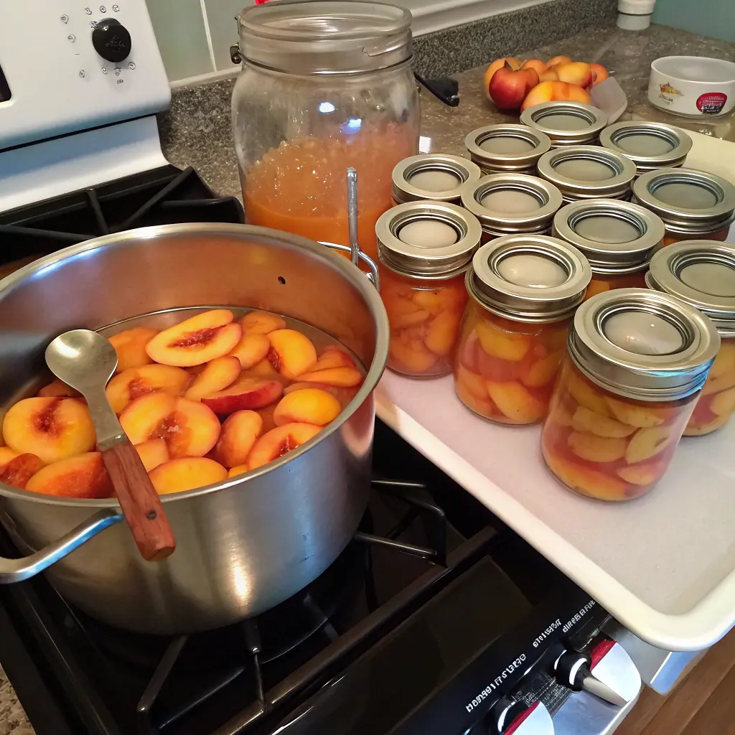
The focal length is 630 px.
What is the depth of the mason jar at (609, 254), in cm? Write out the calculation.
Edges: (551, 233), (665, 233)
Real size ≈ 10.0 cm
Size in pixels = 665 - 551 = 114 px
Depth = focal length * real size / size in pixels = 630 * 10.0 / 114 = 55.3 cm
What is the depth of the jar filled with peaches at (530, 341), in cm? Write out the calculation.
Edges: (544, 235), (484, 418)
Real size ≈ 16.3 cm
Size in pixels = sqrt((544 - 484)^2 + (418 - 235)^2) = 193 px
Depth = focal length * real size / size in pixels = 630 * 16.3 / 193 = 53.2 cm
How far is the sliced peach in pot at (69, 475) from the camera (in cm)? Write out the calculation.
Edges: (25, 487), (112, 487)
Real size ≈ 5.9 cm
Size in pixels = 112 - 25 = 87 px
Depth = focal length * real size / size in pixels = 630 * 5.9 / 87 = 42.7 cm
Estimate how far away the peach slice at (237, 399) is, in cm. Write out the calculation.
Edges: (202, 401), (282, 384)
Real size ≈ 6.7 cm
Size in pixels = sqrt((282 - 202)^2 + (401 - 384)^2) = 82 px
Depth = focal length * real size / size in pixels = 630 * 6.7 / 82 = 51.5 cm
